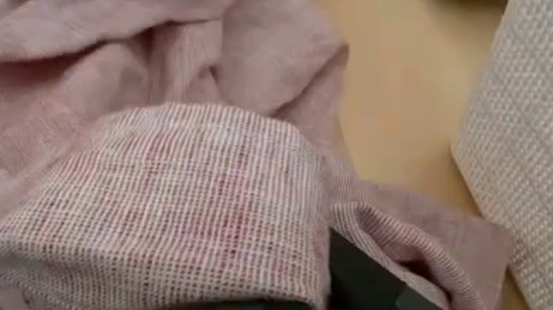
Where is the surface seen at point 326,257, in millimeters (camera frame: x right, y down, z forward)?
(9, 19, 85)

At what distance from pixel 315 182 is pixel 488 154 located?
0.165 m

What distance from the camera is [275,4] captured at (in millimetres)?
282

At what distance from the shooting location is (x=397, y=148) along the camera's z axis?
0.271 meters

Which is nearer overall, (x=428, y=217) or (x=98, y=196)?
(x=98, y=196)

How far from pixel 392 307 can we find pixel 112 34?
214 millimetres

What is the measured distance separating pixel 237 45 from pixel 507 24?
0.455 feet

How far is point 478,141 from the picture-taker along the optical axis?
237mm

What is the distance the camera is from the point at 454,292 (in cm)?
17.2

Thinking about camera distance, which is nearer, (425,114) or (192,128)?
(192,128)

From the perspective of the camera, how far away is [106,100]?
0.733 ft

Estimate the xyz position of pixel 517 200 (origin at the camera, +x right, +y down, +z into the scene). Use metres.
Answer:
(0.112, 0.022, 0.215)

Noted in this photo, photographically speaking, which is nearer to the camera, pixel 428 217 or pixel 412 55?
pixel 428 217

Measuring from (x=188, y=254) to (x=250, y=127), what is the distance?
0.117 feet

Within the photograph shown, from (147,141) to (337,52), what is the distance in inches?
7.87

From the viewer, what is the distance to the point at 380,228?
0.555 feet

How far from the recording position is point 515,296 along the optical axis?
0.227 metres

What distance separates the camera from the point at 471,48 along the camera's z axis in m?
0.321

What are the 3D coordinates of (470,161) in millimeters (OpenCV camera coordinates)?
(104, 4, 248)

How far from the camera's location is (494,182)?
0.754 ft

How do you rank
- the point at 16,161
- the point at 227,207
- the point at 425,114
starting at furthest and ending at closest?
the point at 425,114 > the point at 16,161 > the point at 227,207

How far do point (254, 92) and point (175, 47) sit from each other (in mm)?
49

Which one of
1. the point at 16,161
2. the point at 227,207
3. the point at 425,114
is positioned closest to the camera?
the point at 227,207
